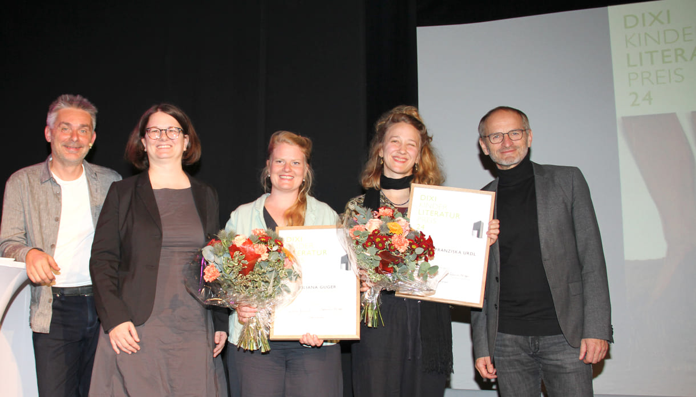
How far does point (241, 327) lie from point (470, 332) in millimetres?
2131

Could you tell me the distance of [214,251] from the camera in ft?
6.83

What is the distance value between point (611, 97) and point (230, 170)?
3.07m

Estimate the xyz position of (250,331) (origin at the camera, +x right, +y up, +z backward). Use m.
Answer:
(-0.47, -0.63, -2.17)

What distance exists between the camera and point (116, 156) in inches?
145

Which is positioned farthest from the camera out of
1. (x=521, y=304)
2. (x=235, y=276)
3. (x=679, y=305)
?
(x=679, y=305)

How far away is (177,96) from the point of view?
3.67 m

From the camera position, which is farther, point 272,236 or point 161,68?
point 161,68

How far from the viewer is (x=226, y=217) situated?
357 cm

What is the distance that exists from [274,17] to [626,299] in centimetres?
350

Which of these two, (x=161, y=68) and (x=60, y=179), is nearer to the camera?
(x=60, y=179)

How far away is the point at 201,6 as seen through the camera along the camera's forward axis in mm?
3686

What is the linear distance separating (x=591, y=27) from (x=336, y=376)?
3343 millimetres

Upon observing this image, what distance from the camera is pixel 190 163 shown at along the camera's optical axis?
2.64m

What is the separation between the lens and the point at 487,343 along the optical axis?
8.11ft

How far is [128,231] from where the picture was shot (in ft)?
7.29

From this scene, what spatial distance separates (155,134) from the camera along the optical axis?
238 cm

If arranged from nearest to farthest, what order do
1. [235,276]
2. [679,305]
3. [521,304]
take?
[235,276] < [521,304] < [679,305]

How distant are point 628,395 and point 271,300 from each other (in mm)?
2980

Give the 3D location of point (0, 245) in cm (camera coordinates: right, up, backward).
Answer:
(-190, -26, -247)

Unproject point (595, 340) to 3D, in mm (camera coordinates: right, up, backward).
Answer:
(1220, -698, -2232)

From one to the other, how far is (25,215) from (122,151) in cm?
122
